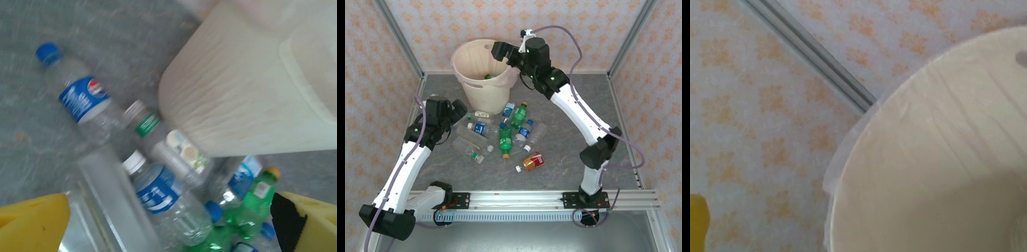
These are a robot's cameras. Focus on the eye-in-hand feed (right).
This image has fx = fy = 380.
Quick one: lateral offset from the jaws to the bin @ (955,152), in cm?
6.2 cm to the right.
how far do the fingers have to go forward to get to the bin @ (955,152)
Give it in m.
Approximately 0.281 m.
